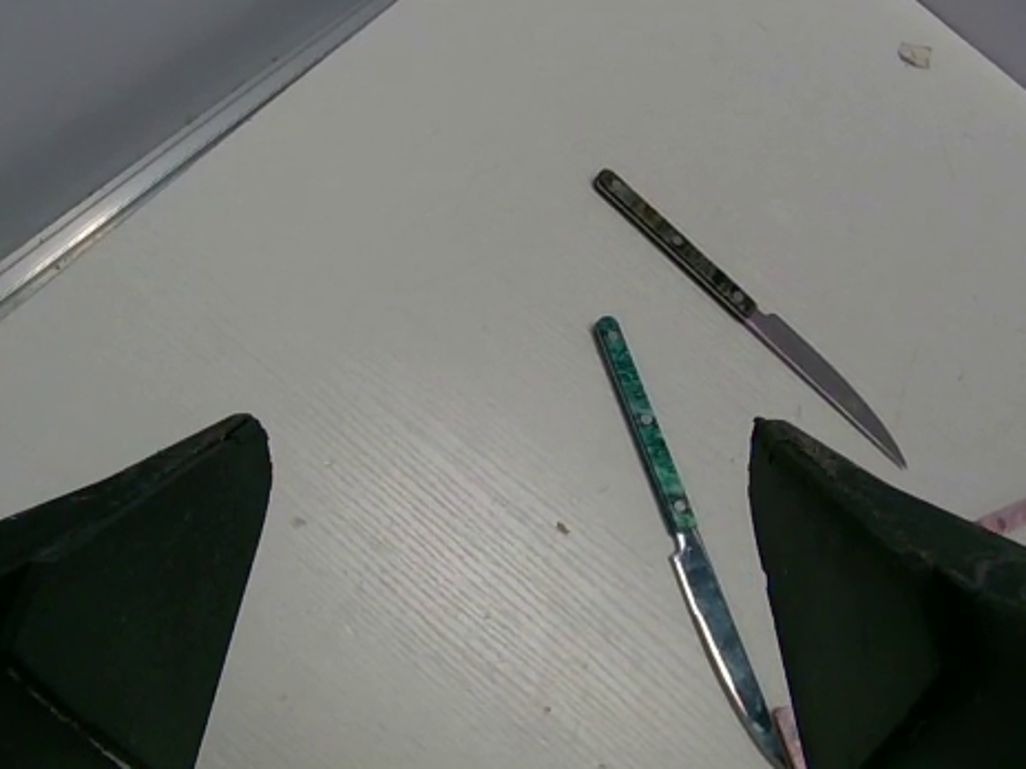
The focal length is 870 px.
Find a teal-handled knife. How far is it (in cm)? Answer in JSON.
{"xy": [697, 580], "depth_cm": 41.8}
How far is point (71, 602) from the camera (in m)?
0.089
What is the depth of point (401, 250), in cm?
44.3
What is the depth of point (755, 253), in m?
0.506
